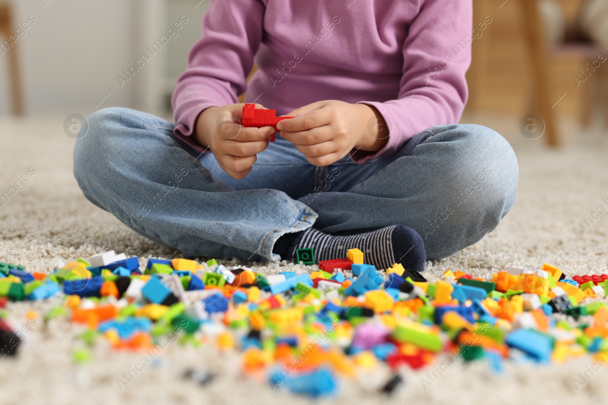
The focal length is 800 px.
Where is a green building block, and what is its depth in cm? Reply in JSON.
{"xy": [418, 336], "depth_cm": 71.5}
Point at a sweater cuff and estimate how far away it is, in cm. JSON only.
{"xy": [389, 144], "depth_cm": 100.9}
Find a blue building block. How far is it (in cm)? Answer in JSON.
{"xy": [306, 382], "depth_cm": 66.2}
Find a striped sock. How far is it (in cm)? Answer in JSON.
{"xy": [370, 246], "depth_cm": 95.7}
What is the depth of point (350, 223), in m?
1.02
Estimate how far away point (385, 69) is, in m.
1.12
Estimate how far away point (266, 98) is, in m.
1.16
